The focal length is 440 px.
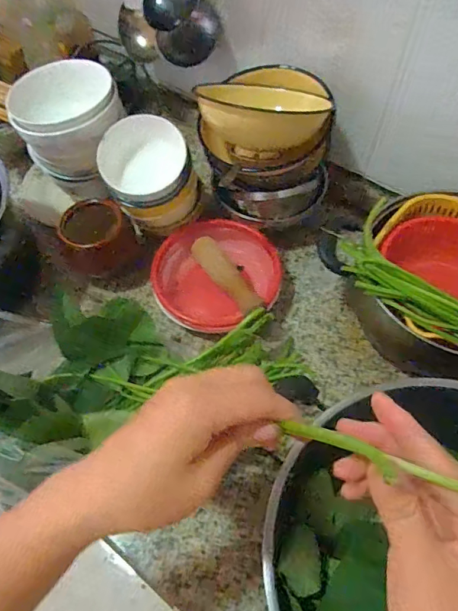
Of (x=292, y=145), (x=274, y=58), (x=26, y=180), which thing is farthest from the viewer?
(x=26, y=180)

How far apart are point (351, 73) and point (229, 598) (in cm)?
66.0

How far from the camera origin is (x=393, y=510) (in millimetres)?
214

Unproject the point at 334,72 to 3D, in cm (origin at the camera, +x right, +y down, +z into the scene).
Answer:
(14.6, -32.4, 61.5)

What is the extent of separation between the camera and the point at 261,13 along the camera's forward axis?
59.8cm

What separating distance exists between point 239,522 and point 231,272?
303 mm

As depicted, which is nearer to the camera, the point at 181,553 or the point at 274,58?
the point at 181,553

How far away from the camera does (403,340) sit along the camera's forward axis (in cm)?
58.6

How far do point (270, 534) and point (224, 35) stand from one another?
0.641m

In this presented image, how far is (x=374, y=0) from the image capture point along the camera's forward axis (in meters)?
0.525

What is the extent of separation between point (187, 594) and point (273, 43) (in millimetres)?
702

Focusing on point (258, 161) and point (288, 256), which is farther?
point (288, 256)

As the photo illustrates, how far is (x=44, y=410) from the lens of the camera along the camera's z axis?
1.657 feet

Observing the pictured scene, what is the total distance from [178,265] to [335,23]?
15.21 inches

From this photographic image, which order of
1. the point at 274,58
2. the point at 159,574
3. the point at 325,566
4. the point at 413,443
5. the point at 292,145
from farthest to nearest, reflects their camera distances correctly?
the point at 274,58 → the point at 292,145 → the point at 159,574 → the point at 325,566 → the point at 413,443

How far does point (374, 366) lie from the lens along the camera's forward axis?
596mm

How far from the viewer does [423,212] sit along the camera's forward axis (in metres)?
0.607

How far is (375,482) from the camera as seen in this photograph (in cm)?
21.9

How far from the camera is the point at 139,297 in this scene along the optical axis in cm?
66.1

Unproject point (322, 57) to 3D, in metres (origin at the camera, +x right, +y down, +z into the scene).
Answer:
(0.128, -0.342, 0.609)

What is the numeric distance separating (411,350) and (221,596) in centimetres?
36.7

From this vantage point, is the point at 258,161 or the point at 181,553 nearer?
the point at 181,553

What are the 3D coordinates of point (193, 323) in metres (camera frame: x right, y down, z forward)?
(-0.048, 0.023, 0.589)
